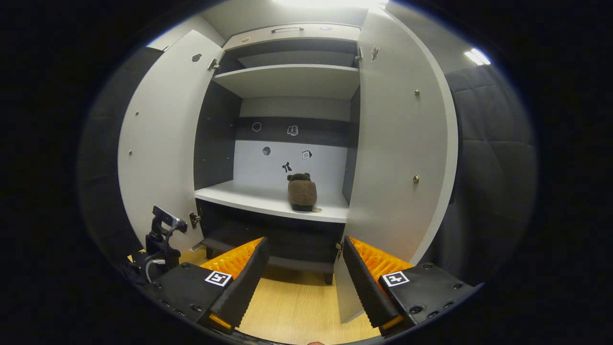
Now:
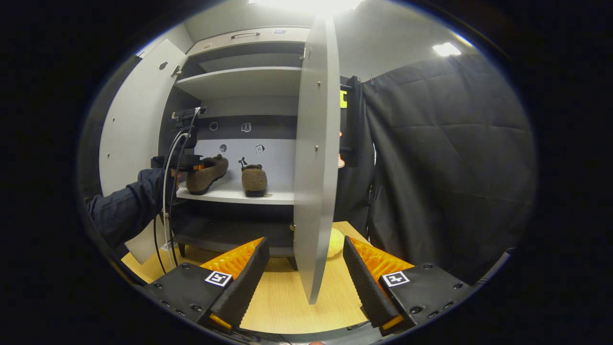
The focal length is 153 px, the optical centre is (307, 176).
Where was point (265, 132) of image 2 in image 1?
[312, 136]
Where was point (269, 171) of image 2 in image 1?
[317, 182]
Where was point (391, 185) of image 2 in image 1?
hidden
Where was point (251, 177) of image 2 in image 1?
[302, 190]
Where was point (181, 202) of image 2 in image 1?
[216, 207]
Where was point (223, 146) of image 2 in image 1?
[266, 149]
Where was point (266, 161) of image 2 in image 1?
[312, 169]
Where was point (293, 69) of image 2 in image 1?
[347, 69]
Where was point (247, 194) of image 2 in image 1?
[294, 208]
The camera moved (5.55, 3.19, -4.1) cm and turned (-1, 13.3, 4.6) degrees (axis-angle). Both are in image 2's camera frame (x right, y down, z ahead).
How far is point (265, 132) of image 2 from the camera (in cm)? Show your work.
Match in image 1: (312, 136)
Lens distortion: too large to triangulate
Estimated depth ≈ 62.2 cm
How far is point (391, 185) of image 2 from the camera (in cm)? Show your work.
Match in image 1: hidden, so can't triangulate
Estimated depth ≈ 91.7 cm
